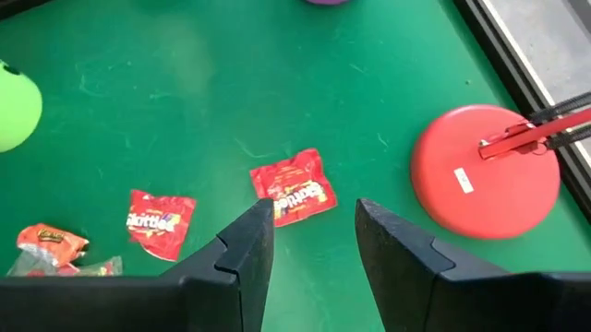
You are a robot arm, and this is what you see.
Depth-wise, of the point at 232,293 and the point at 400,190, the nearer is the point at 232,293.
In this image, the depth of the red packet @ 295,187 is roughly 0.34 m.
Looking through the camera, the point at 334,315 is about 0.32 m away.
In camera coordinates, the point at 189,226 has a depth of 0.35 m.
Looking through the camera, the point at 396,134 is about 0.36 m away.
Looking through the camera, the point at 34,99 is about 0.38 m away.
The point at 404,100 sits 0.36 m from the camera.
